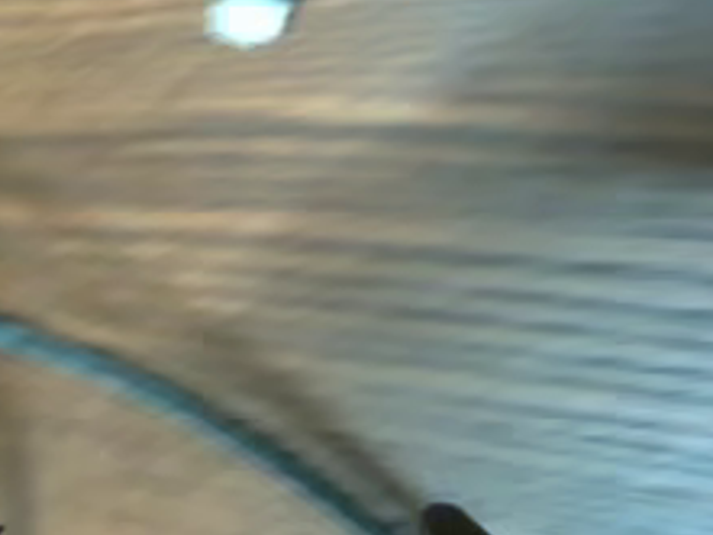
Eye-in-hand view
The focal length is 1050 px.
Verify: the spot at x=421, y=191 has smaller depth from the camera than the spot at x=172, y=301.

yes

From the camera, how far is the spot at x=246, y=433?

In this image, the depth of the spot at x=246, y=433 is roughly 16.0 cm.

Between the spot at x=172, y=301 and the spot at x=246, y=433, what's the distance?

In the real scene, the spot at x=172, y=301 and the spot at x=246, y=433 are separated by 2.3 cm, point to point.

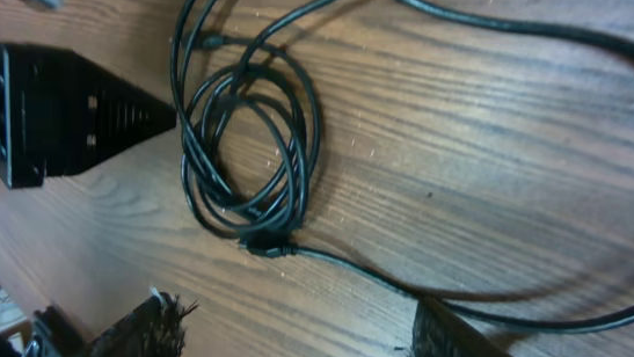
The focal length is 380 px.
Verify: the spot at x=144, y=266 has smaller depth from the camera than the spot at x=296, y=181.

no

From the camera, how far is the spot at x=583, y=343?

In this image, the depth of the spot at x=583, y=343 is roughly 16.2 cm.

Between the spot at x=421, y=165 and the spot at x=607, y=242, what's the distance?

In the real scene, the spot at x=421, y=165 and the spot at x=607, y=242 are separated by 8.1 cm, point to point.

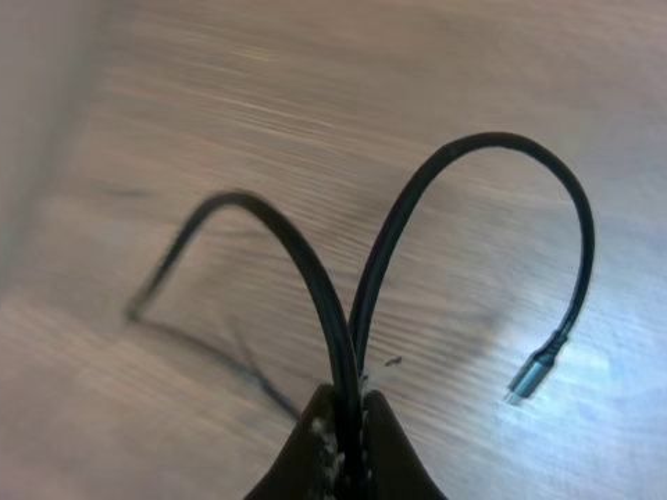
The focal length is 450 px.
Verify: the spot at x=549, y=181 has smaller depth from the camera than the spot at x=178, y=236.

yes

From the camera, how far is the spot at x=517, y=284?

In this image, the depth of the spot at x=517, y=284 is roughly 29.5 cm.

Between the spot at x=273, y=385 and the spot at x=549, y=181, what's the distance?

In the real scene, the spot at x=273, y=385 and the spot at x=549, y=181 are separated by 24.2 cm, point to point.

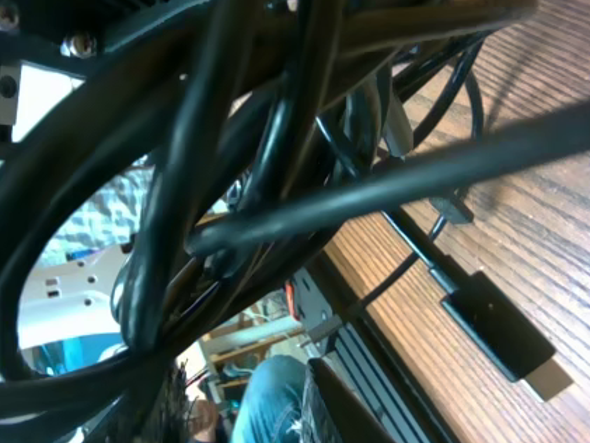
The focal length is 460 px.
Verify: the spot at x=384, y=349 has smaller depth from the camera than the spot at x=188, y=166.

no

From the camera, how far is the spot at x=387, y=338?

In this image, the depth of the spot at x=387, y=338 is roughly 35.9 cm.

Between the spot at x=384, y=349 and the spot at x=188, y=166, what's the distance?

In the real scene, the spot at x=384, y=349 and the spot at x=188, y=166 are separated by 32.7 cm, point to point.

